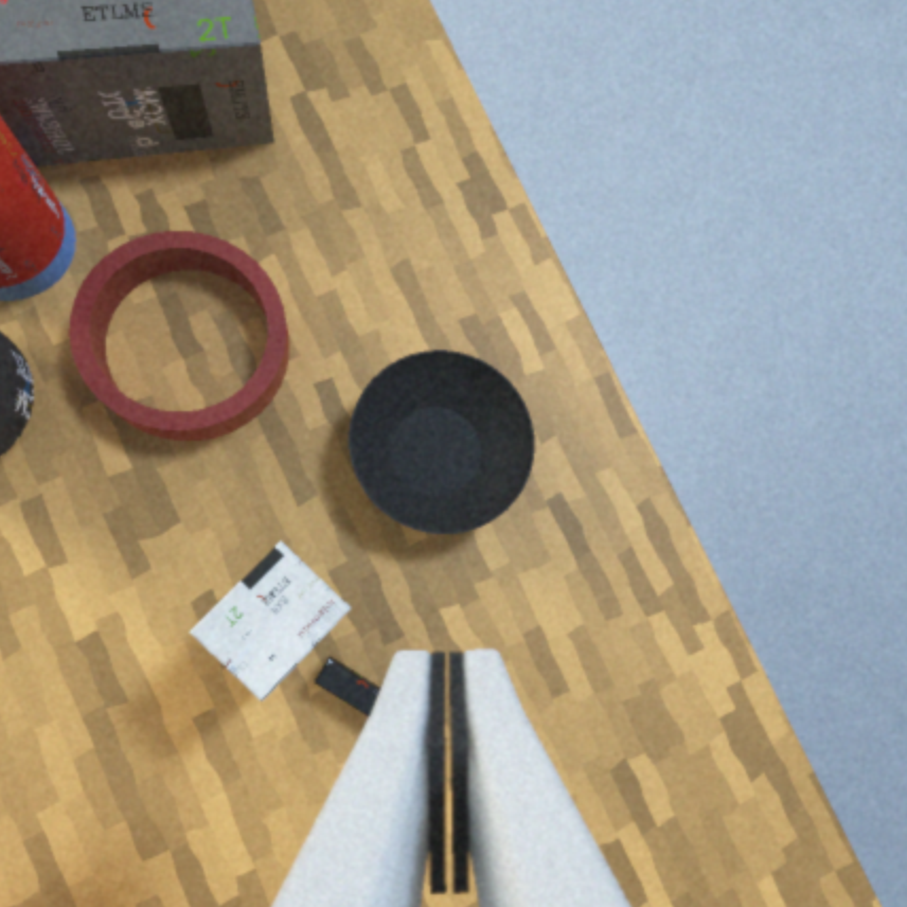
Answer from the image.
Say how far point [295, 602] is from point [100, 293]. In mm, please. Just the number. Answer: 182
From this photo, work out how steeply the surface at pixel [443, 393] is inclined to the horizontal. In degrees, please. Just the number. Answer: 42
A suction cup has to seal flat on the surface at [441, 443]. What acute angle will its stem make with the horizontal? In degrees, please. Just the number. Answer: 90
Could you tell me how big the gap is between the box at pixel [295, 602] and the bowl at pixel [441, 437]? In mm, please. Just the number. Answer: 39
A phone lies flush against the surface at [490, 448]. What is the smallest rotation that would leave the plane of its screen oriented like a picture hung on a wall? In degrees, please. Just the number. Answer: 51
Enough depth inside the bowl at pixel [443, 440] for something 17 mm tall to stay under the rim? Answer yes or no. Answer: Yes
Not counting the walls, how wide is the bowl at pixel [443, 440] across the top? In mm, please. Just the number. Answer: 83
